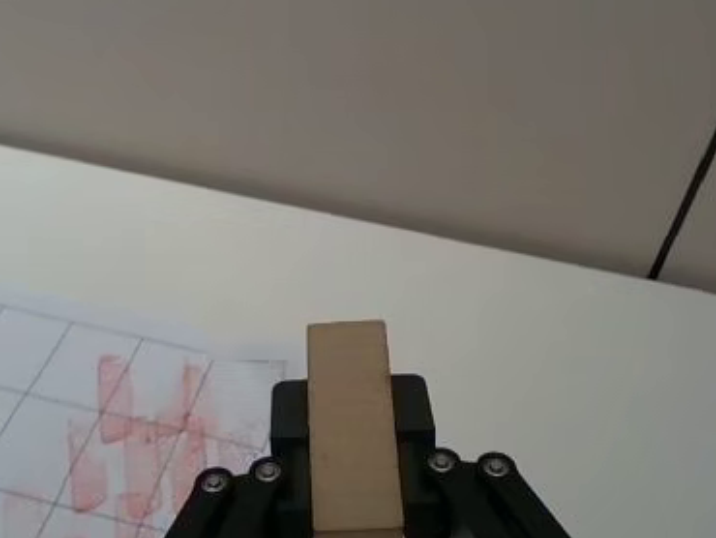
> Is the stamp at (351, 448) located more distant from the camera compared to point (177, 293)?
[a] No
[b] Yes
a
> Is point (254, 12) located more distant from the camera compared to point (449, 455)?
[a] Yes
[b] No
a
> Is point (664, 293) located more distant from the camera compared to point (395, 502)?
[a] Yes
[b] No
a
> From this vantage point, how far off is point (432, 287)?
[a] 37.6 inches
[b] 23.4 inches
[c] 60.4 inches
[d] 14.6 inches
d
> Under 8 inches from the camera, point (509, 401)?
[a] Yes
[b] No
b
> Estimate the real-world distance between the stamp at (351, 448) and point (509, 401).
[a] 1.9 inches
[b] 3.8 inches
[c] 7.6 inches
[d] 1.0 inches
c
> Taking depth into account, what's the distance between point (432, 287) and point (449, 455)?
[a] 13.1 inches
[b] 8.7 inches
b
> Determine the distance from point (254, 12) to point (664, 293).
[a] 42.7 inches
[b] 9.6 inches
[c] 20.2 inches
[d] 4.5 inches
b
